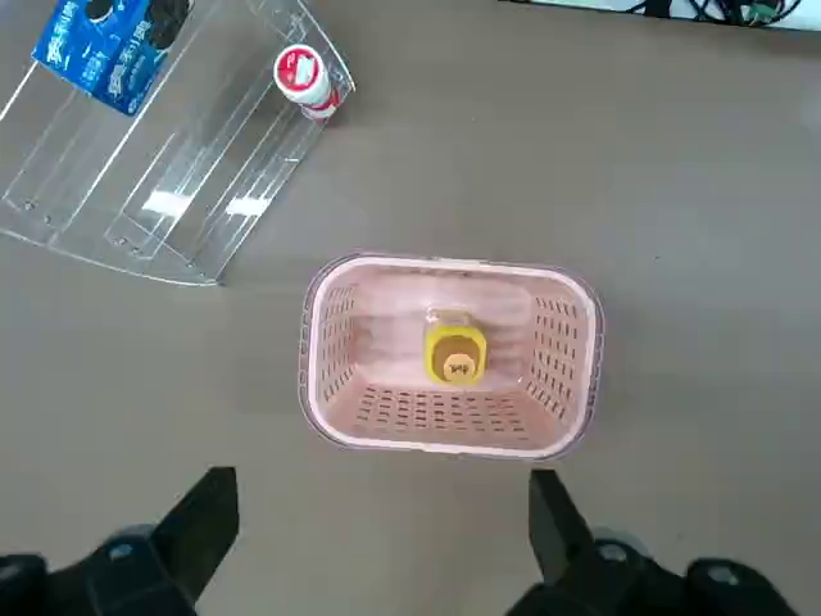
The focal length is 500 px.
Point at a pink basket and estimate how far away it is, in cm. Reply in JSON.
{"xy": [368, 397], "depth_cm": 62.4}
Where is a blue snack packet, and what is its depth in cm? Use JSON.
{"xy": [107, 45], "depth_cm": 38.6}
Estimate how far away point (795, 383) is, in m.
0.68
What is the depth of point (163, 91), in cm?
63.1
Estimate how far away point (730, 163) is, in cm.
64.5
